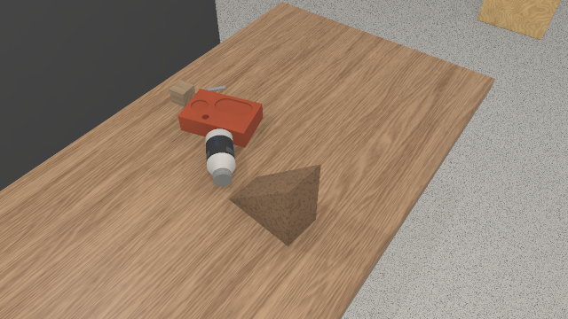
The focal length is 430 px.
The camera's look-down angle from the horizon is 48 degrees.
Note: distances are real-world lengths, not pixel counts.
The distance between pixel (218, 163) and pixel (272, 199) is 143 mm.
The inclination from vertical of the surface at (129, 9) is 0 degrees.
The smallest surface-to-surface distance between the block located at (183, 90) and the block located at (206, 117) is 18 mm.
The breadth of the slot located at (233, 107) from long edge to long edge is 39 mm.
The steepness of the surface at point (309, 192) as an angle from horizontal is 90 degrees.
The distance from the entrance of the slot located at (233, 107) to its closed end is 3 mm.
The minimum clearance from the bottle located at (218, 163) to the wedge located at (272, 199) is 18 mm.
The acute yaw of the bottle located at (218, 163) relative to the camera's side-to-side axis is 81 degrees.
